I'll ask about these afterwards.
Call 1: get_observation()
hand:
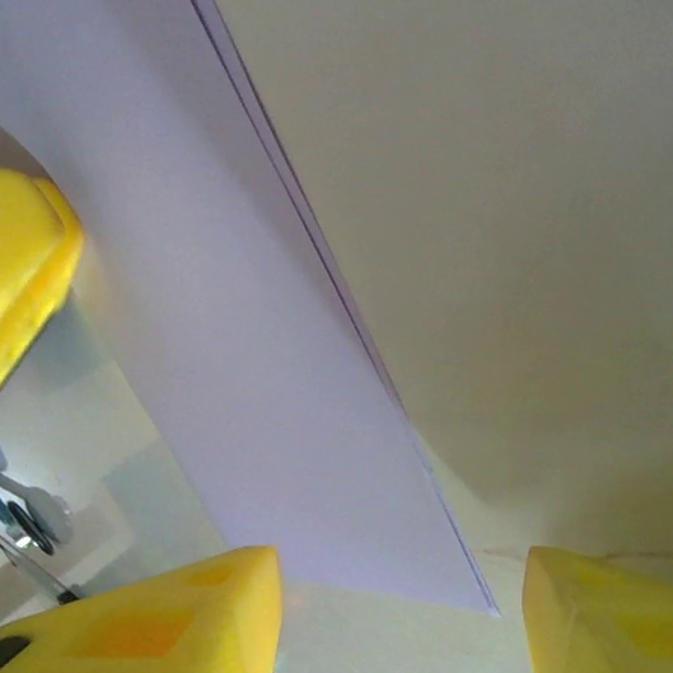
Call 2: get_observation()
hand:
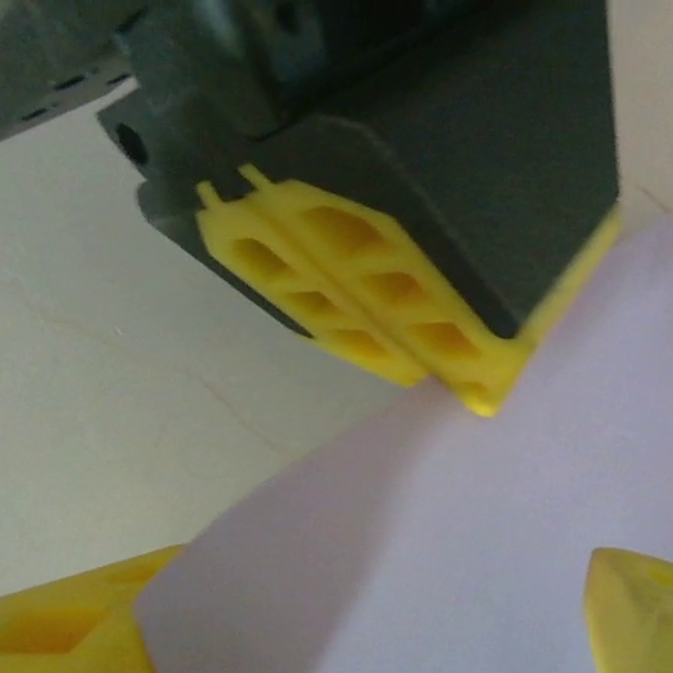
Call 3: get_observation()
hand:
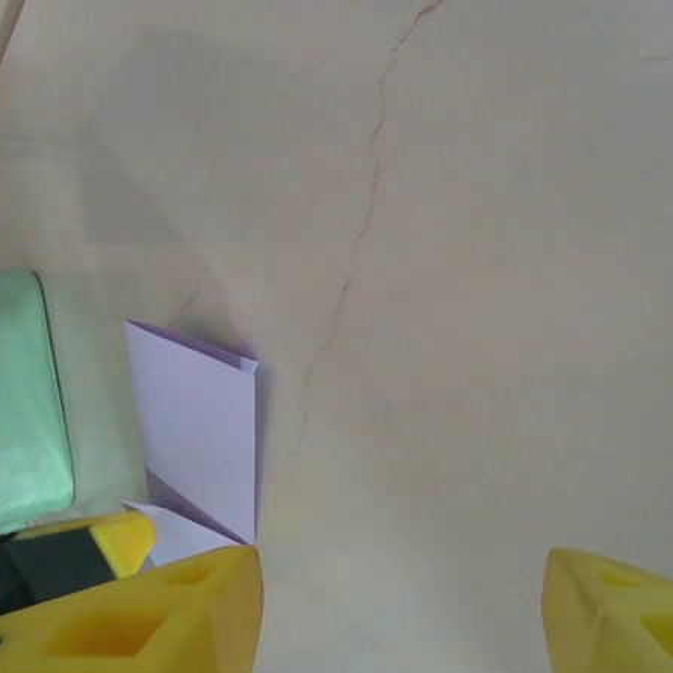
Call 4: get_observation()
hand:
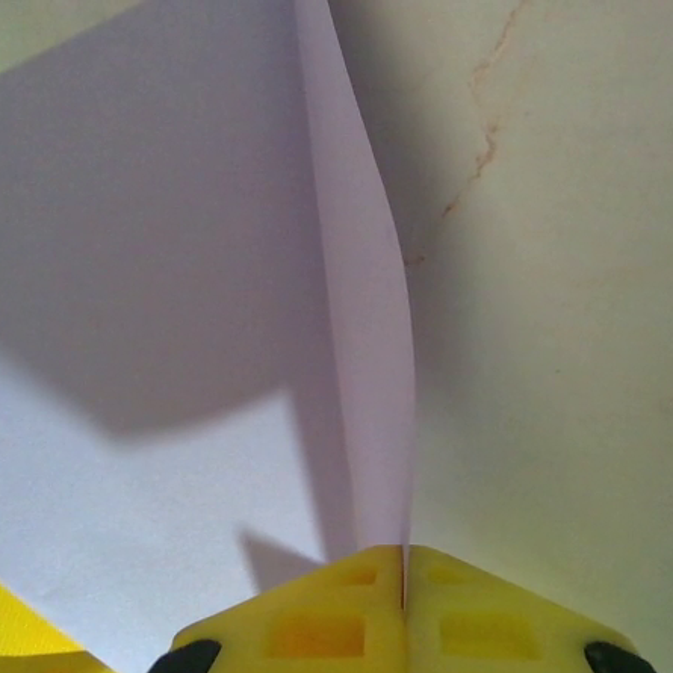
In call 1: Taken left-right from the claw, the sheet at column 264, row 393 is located 2.9 cm left.
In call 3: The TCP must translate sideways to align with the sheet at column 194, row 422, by 11.7 cm left.
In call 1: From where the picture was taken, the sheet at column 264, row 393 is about 12.3 cm away.
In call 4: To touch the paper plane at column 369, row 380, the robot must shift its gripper 0.6 cm left, 2.1 cm up and 2.5 cm forward.
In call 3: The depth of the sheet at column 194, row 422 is 33.6 cm.
